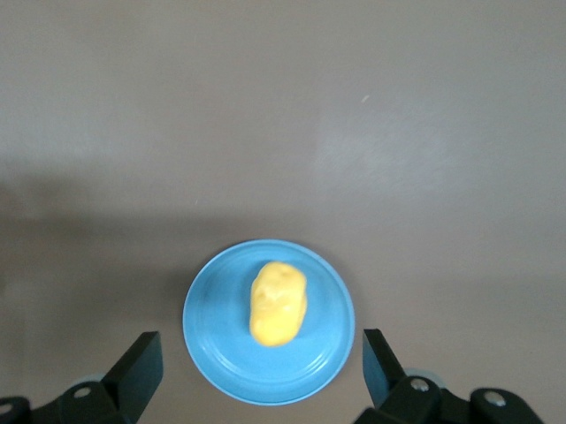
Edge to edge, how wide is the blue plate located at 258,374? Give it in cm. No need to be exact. The blue plate located at 258,374 measures 19 cm across.
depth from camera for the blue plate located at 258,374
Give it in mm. The blue plate located at 258,374 has a depth from the camera of 408 mm.
